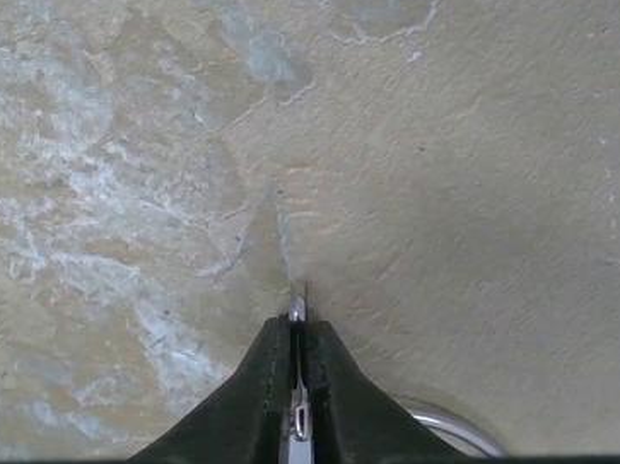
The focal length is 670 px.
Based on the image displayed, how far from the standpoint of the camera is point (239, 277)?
0.147 meters

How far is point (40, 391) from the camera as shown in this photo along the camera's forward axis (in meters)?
0.160

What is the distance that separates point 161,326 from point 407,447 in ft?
0.286

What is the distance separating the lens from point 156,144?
0.450 ft

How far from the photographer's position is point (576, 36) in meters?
0.126

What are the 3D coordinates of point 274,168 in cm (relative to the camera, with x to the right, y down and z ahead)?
(-0.7, -1.3, 13.8)

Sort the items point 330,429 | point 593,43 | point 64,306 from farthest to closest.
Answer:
1. point 64,306
2. point 593,43
3. point 330,429

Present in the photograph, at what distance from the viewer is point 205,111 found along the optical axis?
13.4cm

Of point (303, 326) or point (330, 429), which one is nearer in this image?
point (330, 429)

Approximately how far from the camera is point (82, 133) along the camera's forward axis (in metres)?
0.137

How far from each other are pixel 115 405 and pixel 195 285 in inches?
1.55

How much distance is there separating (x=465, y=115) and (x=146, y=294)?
78mm

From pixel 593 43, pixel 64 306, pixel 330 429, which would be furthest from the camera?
pixel 64 306

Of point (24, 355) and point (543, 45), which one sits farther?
point (24, 355)

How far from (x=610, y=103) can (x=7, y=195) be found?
12.4 cm

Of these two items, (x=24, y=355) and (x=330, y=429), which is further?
(x=24, y=355)

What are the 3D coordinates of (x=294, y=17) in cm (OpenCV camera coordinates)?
(-0.3, -4.0, 12.7)

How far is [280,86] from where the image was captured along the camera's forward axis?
132 millimetres

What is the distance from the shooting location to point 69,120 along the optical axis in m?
0.136

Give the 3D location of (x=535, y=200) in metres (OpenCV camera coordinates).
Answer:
(0.046, -0.006, 0.138)

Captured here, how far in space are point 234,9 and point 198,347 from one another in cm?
7.4

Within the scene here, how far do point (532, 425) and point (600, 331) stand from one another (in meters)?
0.028

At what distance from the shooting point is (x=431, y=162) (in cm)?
13.6
